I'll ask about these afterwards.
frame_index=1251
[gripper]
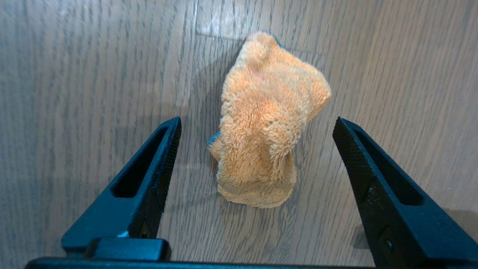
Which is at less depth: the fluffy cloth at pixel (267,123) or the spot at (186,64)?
Of the fluffy cloth at pixel (267,123) and the spot at (186,64), the lower depth value goes to the fluffy cloth at pixel (267,123).
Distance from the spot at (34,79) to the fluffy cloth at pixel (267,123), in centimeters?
Straight-line distance, the fluffy cloth at pixel (267,123) to the spot at (34,79): 19.3 centimeters.
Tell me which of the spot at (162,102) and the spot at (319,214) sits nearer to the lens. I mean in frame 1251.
Comparing the spot at (162,102) with the spot at (319,214), the nearer to the camera is the spot at (162,102).
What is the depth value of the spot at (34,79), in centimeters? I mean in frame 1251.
The estimated depth of the spot at (34,79) from the camera is 19.5 centimeters.
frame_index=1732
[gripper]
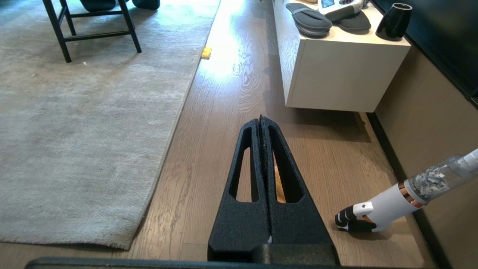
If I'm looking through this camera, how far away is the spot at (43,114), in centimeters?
The estimated depth of the spot at (43,114) from the camera is 106.1 centimeters.
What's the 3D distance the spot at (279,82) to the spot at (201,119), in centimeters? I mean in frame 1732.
The distance from the spot at (279,82) to the spot at (201,119) is 51.2 centimeters.
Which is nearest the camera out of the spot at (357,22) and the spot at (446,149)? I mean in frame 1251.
Looking at the spot at (357,22) and the spot at (446,149), the camera sits closer to the spot at (357,22).
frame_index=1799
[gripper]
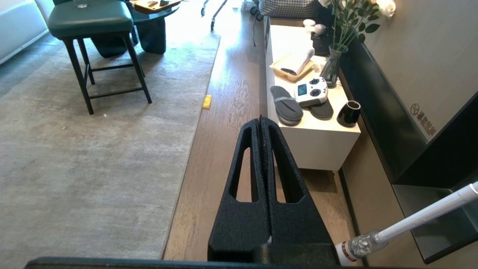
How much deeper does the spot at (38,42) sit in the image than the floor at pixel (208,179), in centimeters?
Along the optical axis, the spot at (38,42) is offset behind the floor at pixel (208,179) by 95.0 centimeters.
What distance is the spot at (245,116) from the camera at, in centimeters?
The spot at (245,116) appears at a camera distance of 172.9 centimeters.
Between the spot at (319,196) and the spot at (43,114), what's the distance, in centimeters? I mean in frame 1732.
The spot at (319,196) and the spot at (43,114) are 121.5 centimeters apart.
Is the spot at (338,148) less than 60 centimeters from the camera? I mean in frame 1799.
no
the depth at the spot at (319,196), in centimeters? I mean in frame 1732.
Relative to the camera, the spot at (319,196) sits at a depth of 84.1 centimeters.
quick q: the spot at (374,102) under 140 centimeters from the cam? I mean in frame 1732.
yes
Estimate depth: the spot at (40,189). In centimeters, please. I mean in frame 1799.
The spot at (40,189) sits 121.7 centimeters from the camera.
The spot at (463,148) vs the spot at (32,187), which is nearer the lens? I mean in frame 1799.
Depth-wise, of the spot at (463,148) and the spot at (32,187), the nearer is the spot at (463,148).
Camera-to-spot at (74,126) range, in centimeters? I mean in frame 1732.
The spot at (74,126) has a depth from the camera of 102.1 centimeters.
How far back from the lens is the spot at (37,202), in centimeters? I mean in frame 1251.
The spot at (37,202) is at a depth of 21.4 centimeters.
